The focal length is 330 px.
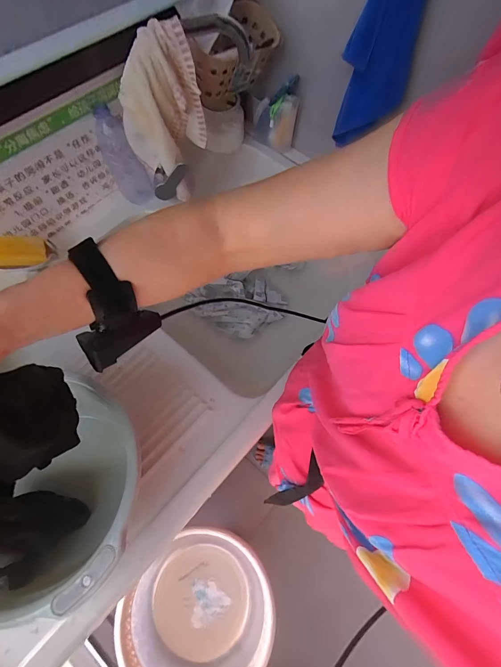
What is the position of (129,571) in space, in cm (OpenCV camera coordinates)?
(-17.8, 34.9, 48.7)

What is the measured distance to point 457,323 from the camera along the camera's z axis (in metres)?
0.189

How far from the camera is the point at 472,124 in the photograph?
171 millimetres

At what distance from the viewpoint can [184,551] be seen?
939mm

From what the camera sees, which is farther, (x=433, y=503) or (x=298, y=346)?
(x=298, y=346)

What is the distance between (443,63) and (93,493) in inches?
40.27

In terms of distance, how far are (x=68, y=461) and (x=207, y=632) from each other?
686 millimetres

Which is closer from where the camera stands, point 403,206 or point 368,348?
point 403,206

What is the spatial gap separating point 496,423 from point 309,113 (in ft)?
2.577

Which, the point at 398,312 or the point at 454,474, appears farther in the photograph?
the point at 398,312

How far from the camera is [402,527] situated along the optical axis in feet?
0.647

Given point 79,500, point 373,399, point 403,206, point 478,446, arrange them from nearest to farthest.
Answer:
1. point 478,446
2. point 403,206
3. point 373,399
4. point 79,500

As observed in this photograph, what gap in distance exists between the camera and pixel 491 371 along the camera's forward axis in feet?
0.572

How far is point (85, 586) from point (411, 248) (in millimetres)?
501

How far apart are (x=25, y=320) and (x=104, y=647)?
1.003 metres

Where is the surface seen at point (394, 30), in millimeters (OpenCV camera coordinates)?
(227, -477, 523)

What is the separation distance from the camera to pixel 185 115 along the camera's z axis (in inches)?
25.46

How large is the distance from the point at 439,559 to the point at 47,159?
31.93 inches

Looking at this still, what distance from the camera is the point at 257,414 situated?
594 mm

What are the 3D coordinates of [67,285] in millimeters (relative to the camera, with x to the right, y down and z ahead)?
(-140, -37, 255)

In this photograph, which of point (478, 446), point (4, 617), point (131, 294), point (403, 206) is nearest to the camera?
point (478, 446)

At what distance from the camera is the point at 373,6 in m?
0.462

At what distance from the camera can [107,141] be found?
2.223 ft
